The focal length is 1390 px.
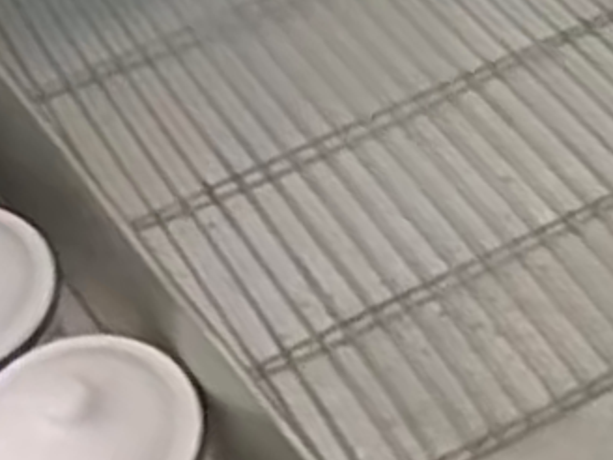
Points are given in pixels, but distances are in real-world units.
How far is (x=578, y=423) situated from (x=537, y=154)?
0.19 meters

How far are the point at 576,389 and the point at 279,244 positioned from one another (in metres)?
0.20

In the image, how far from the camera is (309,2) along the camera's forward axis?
960 millimetres

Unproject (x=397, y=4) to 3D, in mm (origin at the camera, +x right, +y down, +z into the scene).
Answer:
(62, -154, 945)

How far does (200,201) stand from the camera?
838mm

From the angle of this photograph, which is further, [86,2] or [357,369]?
[86,2]

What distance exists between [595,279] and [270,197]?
201 millimetres

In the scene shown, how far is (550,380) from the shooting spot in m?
0.74

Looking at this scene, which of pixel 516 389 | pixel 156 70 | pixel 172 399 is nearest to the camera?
pixel 172 399

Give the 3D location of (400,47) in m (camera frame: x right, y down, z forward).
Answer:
(0.063, -0.121, 0.916)

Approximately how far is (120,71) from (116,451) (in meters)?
0.38

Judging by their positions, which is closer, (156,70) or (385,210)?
(385,210)

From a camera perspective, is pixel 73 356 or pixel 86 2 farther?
pixel 86 2

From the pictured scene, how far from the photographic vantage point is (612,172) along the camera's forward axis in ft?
2.71

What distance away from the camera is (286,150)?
867 mm

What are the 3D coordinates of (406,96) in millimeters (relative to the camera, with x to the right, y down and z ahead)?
(65, -86, 892)

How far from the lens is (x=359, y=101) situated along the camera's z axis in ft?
2.92

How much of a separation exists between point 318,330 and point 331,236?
0.231 ft

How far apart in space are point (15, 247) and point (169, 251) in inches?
6.30

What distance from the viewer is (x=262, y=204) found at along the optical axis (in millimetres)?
837

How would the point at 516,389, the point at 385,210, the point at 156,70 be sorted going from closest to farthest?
the point at 516,389 < the point at 385,210 < the point at 156,70

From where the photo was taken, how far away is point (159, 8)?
0.97 metres

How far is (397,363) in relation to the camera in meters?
0.76
